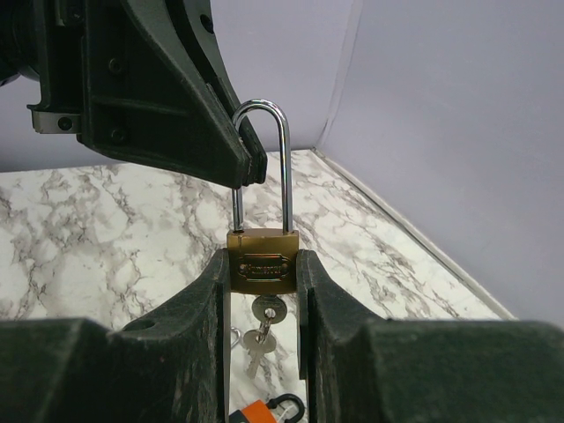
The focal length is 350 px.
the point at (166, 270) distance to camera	48.3 cm
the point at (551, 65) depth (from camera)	48.4 cm
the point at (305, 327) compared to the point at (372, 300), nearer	the point at (305, 327)
